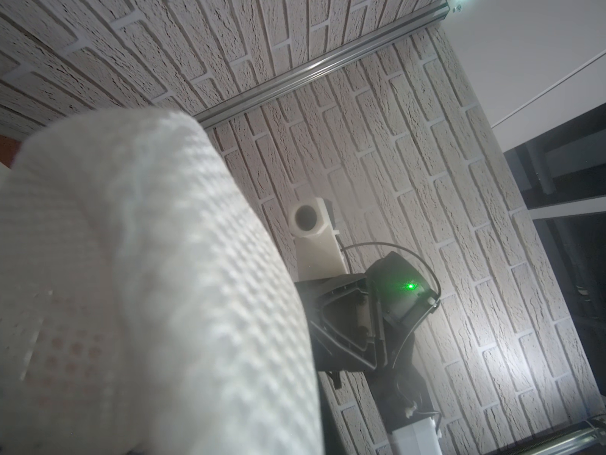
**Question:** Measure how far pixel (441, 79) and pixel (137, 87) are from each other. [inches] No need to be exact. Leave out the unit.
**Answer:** 27

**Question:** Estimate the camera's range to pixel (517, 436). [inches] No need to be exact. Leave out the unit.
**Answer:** 24

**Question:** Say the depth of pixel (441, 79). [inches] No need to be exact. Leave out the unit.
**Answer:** 25

